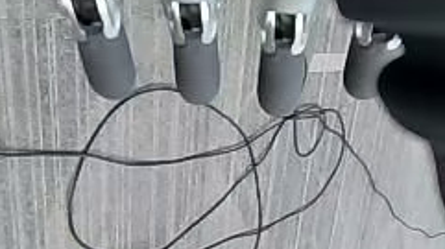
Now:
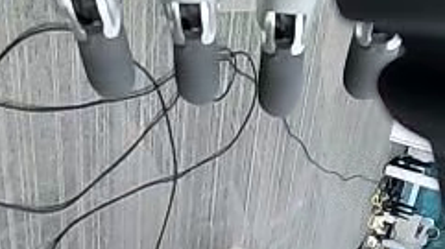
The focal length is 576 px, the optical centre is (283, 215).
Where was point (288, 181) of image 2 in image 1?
[371, 237]
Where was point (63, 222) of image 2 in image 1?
out of view
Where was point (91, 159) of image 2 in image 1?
[182, 211]
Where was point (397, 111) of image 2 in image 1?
on the gripper
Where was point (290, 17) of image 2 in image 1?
on the gripper
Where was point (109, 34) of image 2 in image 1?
on the gripper
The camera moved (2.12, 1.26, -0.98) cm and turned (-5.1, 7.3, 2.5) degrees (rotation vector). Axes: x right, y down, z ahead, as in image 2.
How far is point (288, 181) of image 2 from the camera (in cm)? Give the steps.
Same point in image 1: (371, 237)
Lens distortion: small
Corrected for the turn = (371, 237) rotated by (5.1, -7.3, -2.5) degrees = (297, 183)
Parallax in x = 297 − 288 = 9 px, too small to triangulate
Estimated depth ≈ 181.2 cm
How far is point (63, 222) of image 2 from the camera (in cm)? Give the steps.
Same point in image 1: out of view, so can't triangulate
Estimated depth ≈ 103.8 cm
